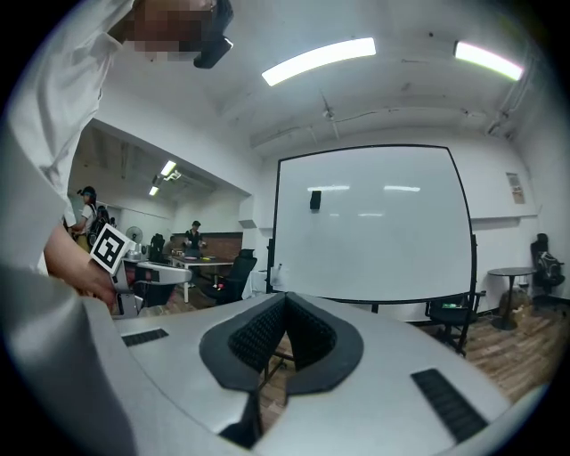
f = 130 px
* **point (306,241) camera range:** 74.9 cm
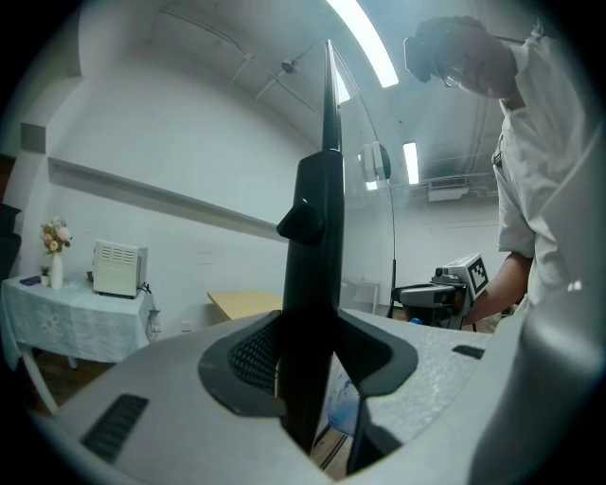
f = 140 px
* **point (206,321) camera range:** 112.2 cm
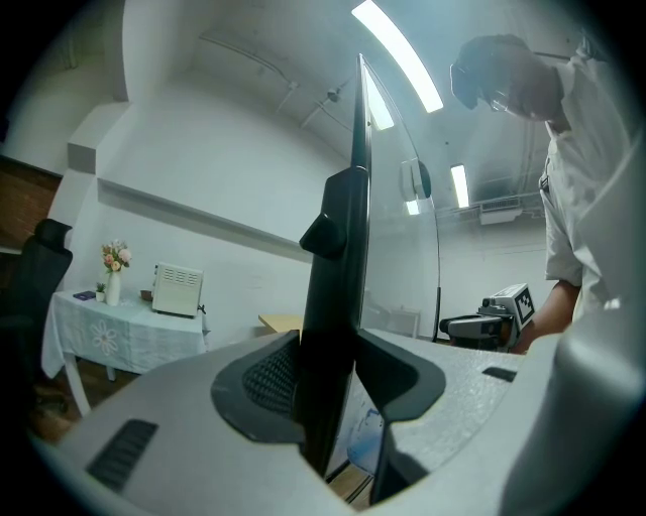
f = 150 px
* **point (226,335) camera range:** 116.2 cm
